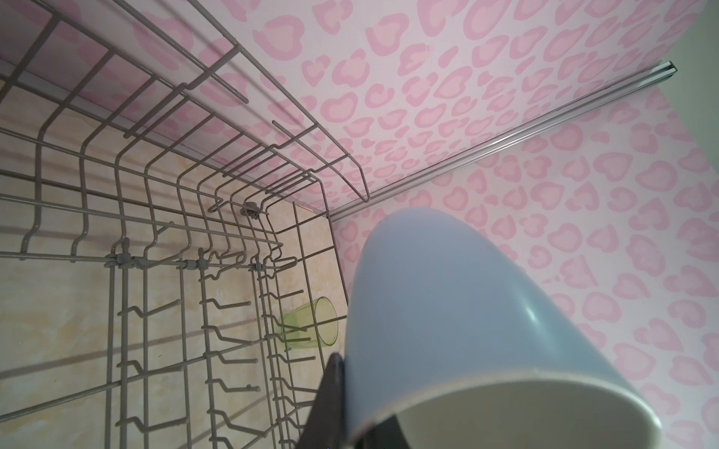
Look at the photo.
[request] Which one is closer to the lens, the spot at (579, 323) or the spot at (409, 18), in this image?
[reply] the spot at (409, 18)
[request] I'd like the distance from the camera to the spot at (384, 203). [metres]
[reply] approx. 0.864 m
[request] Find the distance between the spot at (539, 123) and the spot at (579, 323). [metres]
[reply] approx. 0.500 m
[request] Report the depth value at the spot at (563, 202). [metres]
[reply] approx. 0.668 m
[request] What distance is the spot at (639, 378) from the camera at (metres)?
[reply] approx. 0.567 m
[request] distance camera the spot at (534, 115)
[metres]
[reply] approx. 0.680 m
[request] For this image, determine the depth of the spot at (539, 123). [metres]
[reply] approx. 0.693 m
